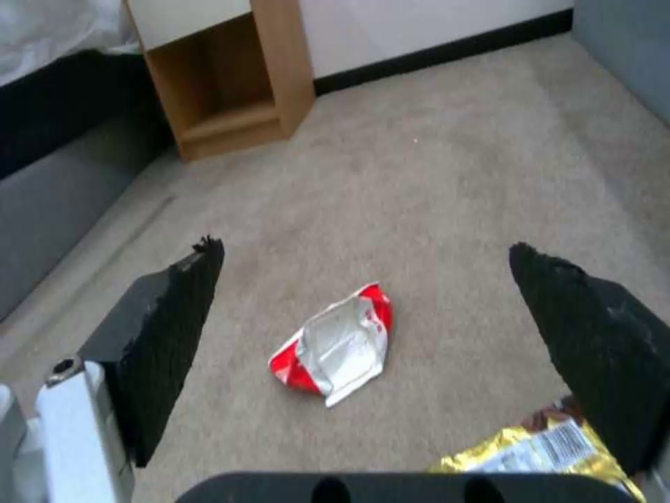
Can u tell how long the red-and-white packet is About 14 centimeters
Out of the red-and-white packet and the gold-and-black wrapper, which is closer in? The gold-and-black wrapper
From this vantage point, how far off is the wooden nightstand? About 131 centimeters
